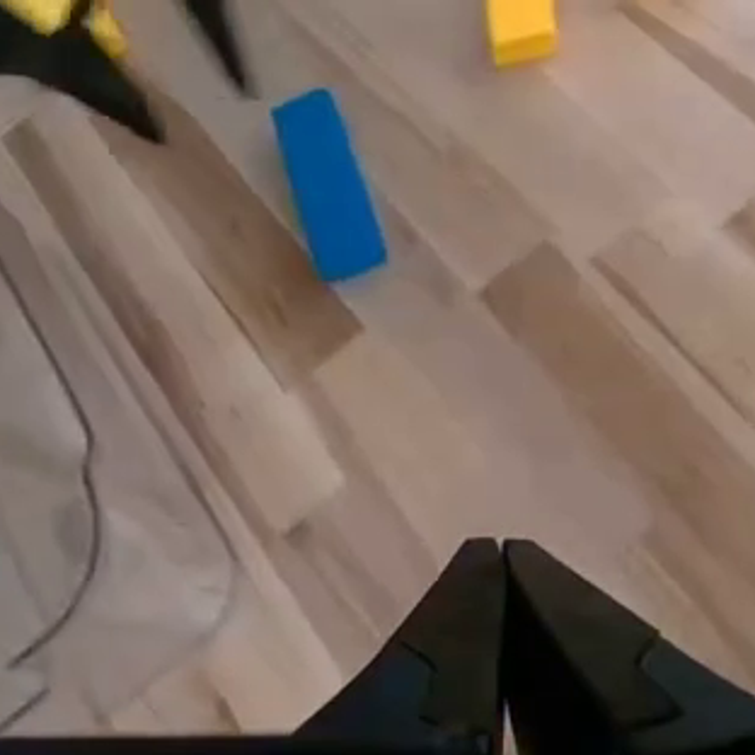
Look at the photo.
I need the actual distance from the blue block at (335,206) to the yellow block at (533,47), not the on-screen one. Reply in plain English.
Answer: Around 11.5cm.
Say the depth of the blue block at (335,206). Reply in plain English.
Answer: About 33.9cm from the camera.
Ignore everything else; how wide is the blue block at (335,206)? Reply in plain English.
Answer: My estimate is 3.2cm.
